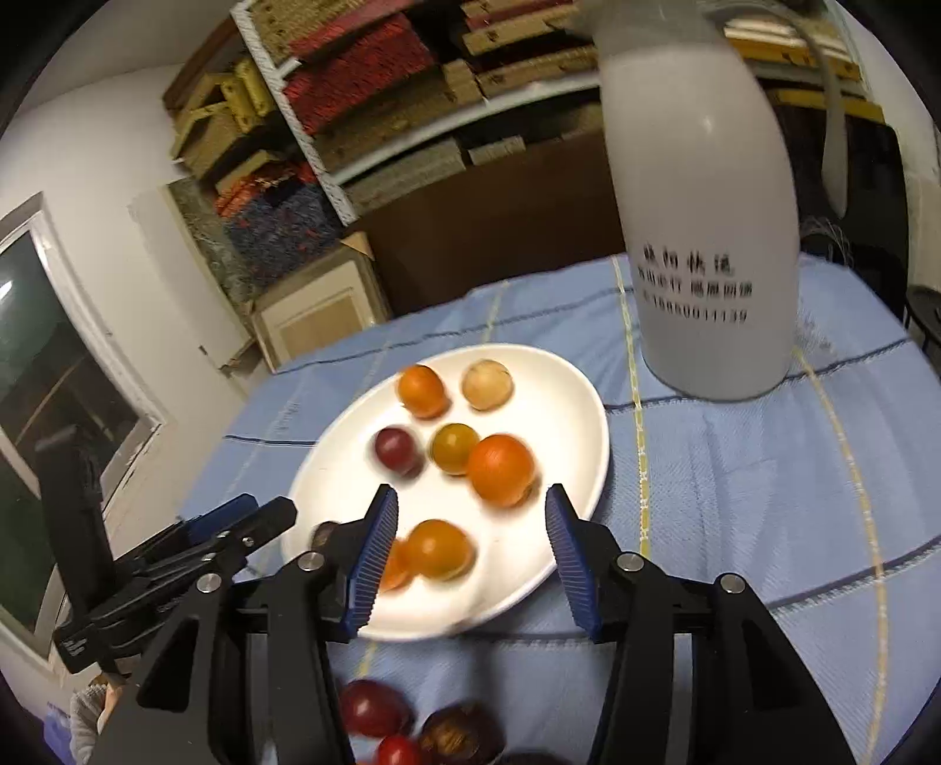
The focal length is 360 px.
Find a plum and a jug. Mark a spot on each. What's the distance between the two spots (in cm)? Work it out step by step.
Plum: pixel (396, 451), depth ≈ 26.2 cm
Jug: pixel (700, 236), depth ≈ 15.8 cm
Difference in the image plane ≈ 22.5 cm
Depth difference = 26.2 − 15.8 = 10.4 cm
Distance = √(difference in the image plane² + depth difference²) = √(22.5² + 10.4²) = 24.8 cm
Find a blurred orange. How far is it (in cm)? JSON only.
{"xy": [501, 469], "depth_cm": 20.3}
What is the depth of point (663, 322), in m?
0.222
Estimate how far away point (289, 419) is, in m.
0.467
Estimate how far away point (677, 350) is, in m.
0.224
